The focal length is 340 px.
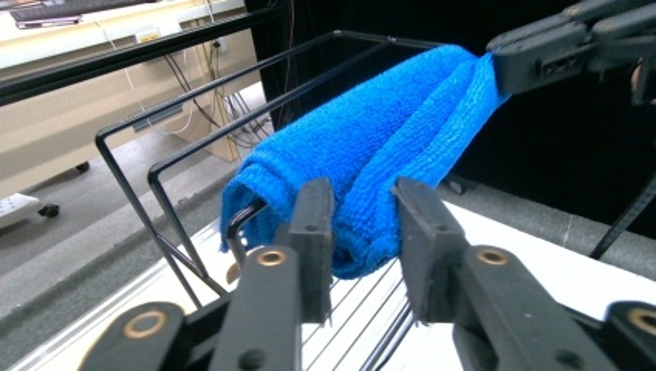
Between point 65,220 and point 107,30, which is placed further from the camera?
point 65,220

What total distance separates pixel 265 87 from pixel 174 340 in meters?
1.400

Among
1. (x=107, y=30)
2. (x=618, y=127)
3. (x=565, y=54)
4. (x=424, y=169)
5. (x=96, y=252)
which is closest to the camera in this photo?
(x=424, y=169)

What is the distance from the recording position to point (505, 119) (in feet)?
3.521

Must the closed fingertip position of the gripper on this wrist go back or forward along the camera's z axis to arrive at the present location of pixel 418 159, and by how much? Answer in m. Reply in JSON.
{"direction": "forward", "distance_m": 0.019}

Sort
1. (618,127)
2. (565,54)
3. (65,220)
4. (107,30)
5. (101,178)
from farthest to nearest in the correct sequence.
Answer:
(101,178) > (65,220) > (107,30) > (618,127) > (565,54)

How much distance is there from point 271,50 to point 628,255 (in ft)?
4.674

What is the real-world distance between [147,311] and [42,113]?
131.5 centimetres

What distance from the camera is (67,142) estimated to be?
1115mm

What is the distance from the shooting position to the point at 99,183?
5.274 ft

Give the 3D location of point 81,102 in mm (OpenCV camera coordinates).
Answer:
(-815, -274, 1097)

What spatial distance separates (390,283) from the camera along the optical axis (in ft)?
1.287

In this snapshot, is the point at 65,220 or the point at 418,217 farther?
the point at 65,220

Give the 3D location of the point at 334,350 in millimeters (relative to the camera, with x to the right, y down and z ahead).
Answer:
(6, 165, 335)

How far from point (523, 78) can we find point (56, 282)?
1506 mm

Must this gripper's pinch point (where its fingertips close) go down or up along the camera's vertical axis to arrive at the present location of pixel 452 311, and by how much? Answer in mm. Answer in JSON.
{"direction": "down", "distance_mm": 21}

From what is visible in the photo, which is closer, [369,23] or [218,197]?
[369,23]

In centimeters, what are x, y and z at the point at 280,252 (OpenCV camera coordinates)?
(-1.0, 1.4, 7.0)

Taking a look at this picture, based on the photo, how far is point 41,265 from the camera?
1.230 meters

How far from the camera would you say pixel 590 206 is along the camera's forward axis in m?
1.069

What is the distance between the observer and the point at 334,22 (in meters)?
1.302

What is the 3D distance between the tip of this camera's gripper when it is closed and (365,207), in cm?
1.1

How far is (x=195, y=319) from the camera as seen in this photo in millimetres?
66

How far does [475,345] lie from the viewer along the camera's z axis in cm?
6.7

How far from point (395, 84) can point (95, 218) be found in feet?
5.322

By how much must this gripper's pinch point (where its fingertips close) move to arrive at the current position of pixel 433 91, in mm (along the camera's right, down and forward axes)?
(42, -54, 51)

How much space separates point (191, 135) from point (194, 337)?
6.036 feet
